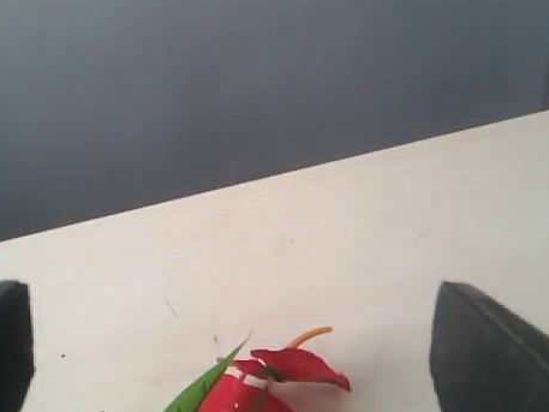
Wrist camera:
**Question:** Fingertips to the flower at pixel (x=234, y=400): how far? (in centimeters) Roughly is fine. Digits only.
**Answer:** 34

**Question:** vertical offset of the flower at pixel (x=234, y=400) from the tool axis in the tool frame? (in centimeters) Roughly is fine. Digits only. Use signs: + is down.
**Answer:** 24

